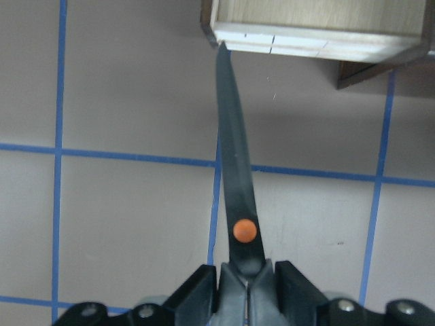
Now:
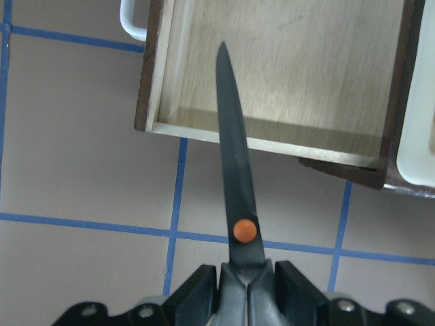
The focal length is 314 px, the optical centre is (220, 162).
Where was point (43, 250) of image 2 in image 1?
[101, 182]
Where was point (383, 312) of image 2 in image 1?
on the gripper
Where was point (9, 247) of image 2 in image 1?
[71, 180]
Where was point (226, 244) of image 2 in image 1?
[269, 173]
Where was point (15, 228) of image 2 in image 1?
[77, 162]
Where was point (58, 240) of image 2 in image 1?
[115, 172]
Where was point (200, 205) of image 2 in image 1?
hidden
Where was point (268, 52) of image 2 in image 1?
out of view
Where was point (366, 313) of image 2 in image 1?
on the gripper
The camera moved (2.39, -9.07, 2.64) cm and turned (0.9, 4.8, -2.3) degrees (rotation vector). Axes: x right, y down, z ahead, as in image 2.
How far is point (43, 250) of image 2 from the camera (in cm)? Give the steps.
In image 1: (101, 182)
Lens distortion: small
With the camera's turn undone = (101, 182) rotated by (-0.9, -4.8, 2.3) degrees = (69, 182)
Disparity in y = 182 − 250 = -68 px
Pixels from centre = 182 − 162 = 20 px
Depth = (focal length × move down − pixels from centre × move ahead) / disparity = (314 × (-9.07) − 20 × 2.64) / (-68) = (-2847.98 − 52.8) / (-68) = -2900.78 / (-68) = 42.7 cm
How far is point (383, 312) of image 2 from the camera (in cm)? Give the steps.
In image 1: it moves with the camera, so can't triangulate
Depth ≈ 10.3 cm
